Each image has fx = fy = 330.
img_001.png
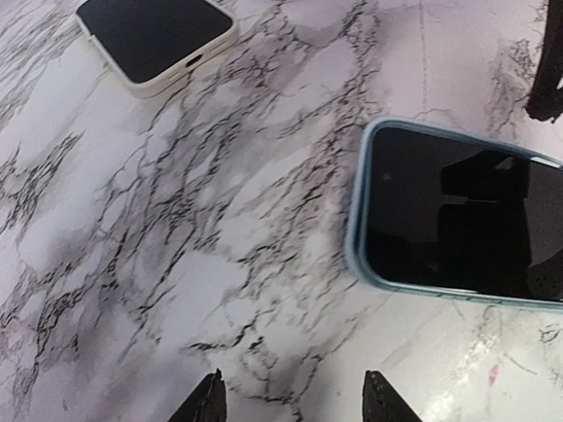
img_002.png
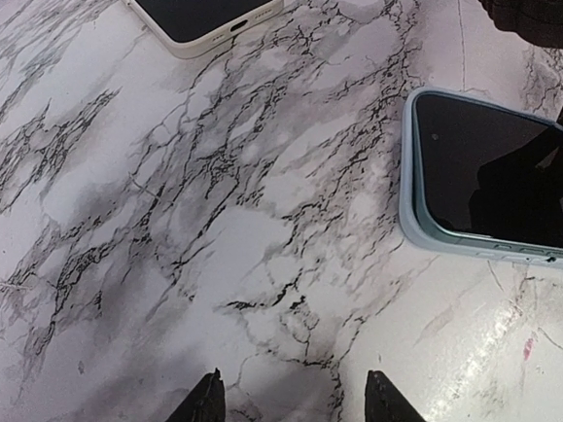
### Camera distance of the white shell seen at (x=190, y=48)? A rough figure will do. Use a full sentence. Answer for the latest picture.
The depth of the white shell seen at (x=190, y=48) is 0.16 m.

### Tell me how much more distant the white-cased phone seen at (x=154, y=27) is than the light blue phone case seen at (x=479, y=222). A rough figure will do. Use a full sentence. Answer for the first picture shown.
Subtracting the depth of the light blue phone case seen at (x=479, y=222) from that of the white-cased phone seen at (x=154, y=27) gives 0.06 m.

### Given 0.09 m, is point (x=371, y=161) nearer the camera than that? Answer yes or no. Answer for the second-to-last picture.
No.

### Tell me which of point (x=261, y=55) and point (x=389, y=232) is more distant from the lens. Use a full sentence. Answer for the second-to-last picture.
Of point (x=261, y=55) and point (x=389, y=232), the one farther from the camera is point (x=261, y=55).

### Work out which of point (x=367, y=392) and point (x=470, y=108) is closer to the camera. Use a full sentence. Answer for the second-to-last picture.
In the depth comparison of point (x=367, y=392) and point (x=470, y=108), the closer one is point (x=367, y=392).

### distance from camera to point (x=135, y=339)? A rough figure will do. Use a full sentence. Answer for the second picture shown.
As far as I can tell, point (x=135, y=339) is 0.12 m from the camera.

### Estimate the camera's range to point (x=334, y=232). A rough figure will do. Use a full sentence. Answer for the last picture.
Relative to the camera, point (x=334, y=232) sits at a depth of 0.13 m.

